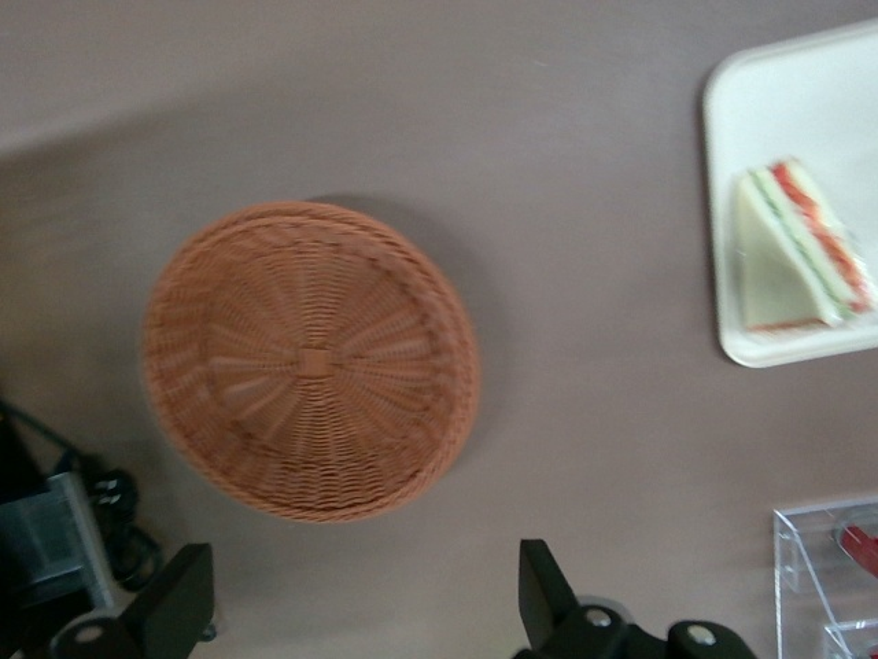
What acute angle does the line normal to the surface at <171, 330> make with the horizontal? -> 30°
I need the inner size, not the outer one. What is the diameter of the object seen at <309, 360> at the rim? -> 27.4 centimetres
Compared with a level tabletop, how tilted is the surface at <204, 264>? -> 61°
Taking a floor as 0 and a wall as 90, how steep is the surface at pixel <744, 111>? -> 1°
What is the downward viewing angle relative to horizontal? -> 74°
